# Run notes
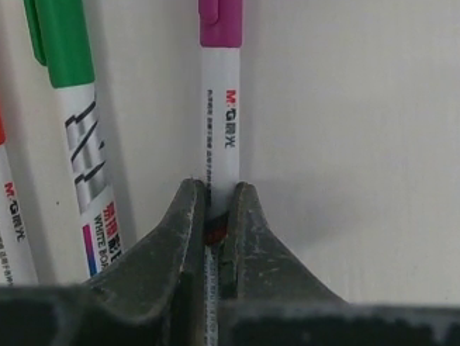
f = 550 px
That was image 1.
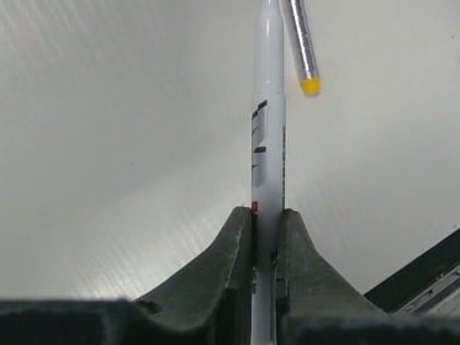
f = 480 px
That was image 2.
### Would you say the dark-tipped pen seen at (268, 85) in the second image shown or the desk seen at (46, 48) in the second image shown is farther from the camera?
The desk.

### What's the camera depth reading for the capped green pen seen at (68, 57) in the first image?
13.4 centimetres.

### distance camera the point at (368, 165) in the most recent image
27.4 centimetres.

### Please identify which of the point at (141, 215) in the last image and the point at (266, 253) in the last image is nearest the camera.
The point at (266, 253) in the last image.

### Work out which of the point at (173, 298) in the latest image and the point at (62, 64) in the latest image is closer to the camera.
The point at (173, 298) in the latest image.

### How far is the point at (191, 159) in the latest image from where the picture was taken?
24.3 centimetres.

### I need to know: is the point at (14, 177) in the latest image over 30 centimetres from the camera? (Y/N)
N.

